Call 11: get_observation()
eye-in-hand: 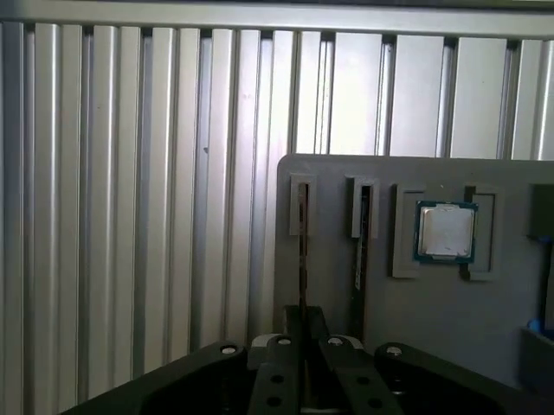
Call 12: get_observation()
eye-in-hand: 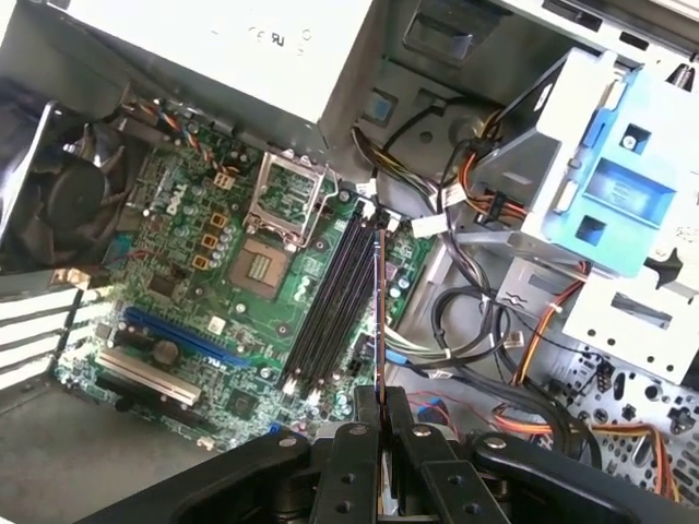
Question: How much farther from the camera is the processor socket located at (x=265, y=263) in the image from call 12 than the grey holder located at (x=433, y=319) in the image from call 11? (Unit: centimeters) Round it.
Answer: 13cm

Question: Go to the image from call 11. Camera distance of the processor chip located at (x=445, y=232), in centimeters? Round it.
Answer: around 20cm

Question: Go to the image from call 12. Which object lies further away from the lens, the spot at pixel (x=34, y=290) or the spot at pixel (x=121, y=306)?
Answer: the spot at pixel (x=121, y=306)

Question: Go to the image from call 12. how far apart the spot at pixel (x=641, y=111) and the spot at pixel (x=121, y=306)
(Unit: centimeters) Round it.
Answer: around 37cm

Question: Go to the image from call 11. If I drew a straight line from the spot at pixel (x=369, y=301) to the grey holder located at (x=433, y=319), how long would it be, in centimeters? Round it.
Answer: around 4cm

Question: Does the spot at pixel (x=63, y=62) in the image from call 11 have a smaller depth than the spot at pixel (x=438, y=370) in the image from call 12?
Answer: yes

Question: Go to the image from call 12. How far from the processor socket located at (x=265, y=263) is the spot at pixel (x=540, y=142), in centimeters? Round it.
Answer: around 22cm

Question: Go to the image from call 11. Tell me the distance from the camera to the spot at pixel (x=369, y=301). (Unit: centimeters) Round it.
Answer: around 22cm

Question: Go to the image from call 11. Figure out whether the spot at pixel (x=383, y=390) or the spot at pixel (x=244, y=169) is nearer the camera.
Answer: the spot at pixel (x=383, y=390)

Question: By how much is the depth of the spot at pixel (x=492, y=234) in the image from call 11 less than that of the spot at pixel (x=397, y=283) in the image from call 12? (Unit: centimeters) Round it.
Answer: 14cm

